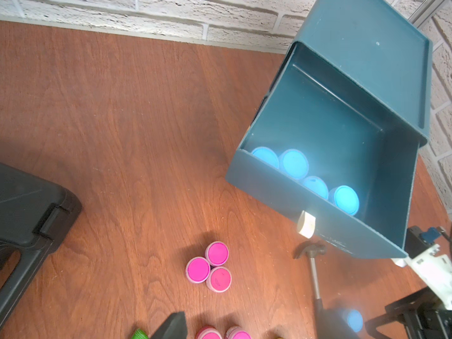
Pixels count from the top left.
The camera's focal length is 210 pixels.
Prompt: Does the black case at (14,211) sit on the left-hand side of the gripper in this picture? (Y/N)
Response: Y.

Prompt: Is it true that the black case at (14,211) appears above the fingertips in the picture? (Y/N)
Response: Y.

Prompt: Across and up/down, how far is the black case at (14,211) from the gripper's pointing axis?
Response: Left by 255mm, down by 27mm.

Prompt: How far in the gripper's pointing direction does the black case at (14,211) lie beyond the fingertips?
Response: 133mm.

